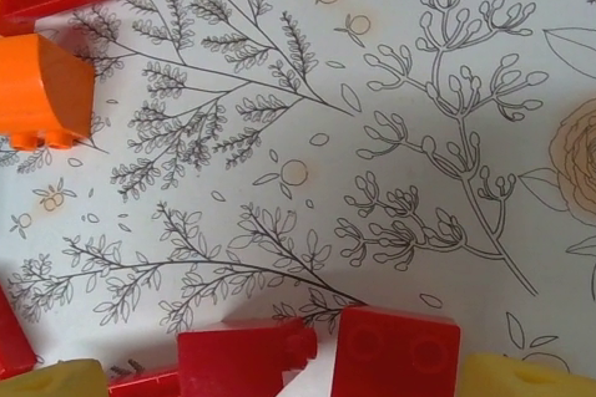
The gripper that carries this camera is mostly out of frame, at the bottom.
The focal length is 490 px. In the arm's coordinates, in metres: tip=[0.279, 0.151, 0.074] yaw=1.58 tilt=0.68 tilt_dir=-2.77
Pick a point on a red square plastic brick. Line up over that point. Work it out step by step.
Red square plastic brick: at (393, 387)
Spot straight below the gripper: (335, 344)
Offset right in the picture ≈ 0.018 m
Offset up in the picture ≈ -0.008 m
Picture right, in the arm's axes = (cos(yaw), sin(yaw)) = (cos(1.58), sin(1.58)) = (-0.009, 1.000)
Picture up, in the arm's axes = (-sin(yaw), cos(yaw)) = (-1.000, -0.009)
Move = offset right × picture right + offset up × picture up = 0.018 × (-0.009, 1.000) + (-0.008) × (-1.000, -0.009) = (0.008, 0.018) m
Goal = tip + move = (0.279, 0.151) + (0.008, 0.018) = (0.287, 0.169) m
Length of the move = √(0.008² + 0.018²) = 0.01970 m
Lined up before moving (within 0.02 m)? 0.01970 < 0.02, so yes
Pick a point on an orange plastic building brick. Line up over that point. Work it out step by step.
Orange plastic building brick: at (30, 88)
Spot straight below the gripper: (335, 344)
Offset right in the picture ≈ -0.095 m
Offset up in the picture ≈ 0.084 m
Picture right, in the arm's axes = (cos(yaw), sin(yaw)) = (cos(1.58), sin(1.58)) = (-0.009, 1.000)
Picture up, in the arm's axes = (-sin(yaw), cos(yaw)) = (-1.000, -0.009)
Move = offset right × picture right + offset up × picture up = -0.095 × (-0.009, 1.000) + 0.084 × (-1.000, -0.009) = (-0.083, -0.096) m
Goal = tip + move = (0.279, 0.151) + (-0.083, -0.096) = (0.196, 0.055) m
Length of the move = √((-0.083)² + (-0.096)²) = 0.127 m
Lined up before moving (within 0.02 m)? 0.127 ≥ 0.02, so no
